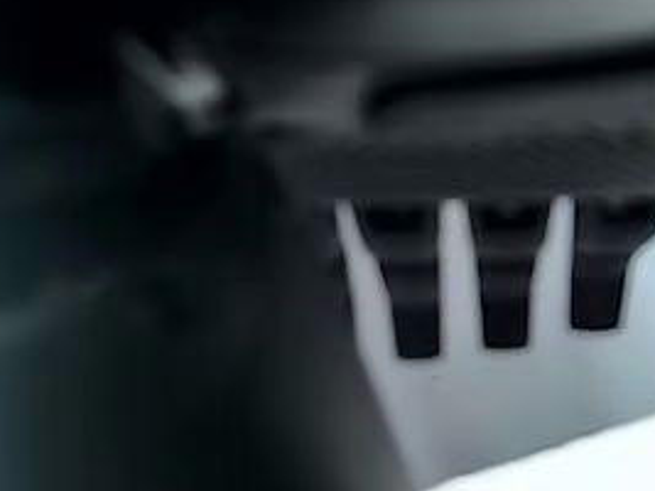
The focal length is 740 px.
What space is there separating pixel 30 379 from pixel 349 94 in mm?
33

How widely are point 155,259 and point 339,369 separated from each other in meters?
0.018

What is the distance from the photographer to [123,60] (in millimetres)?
61

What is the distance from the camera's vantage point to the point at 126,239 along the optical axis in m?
0.063

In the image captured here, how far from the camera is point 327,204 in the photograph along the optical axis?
0.243ft

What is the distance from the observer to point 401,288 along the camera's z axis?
0.131 m

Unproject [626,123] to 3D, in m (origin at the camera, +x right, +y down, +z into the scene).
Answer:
(0.025, -0.011, 0.062)

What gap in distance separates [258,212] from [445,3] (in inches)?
0.88

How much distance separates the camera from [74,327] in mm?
63

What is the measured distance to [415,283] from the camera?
0.130m

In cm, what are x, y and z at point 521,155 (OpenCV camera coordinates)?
(1.8, -0.8, 6.8)

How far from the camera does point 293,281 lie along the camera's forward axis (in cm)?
6.6

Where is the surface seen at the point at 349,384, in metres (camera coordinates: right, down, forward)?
(0.002, 0.013, 0.069)

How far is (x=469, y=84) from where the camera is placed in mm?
60

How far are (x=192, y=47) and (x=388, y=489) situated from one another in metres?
0.041

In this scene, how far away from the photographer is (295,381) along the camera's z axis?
6.5 centimetres

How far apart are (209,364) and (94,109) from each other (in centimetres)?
2.1
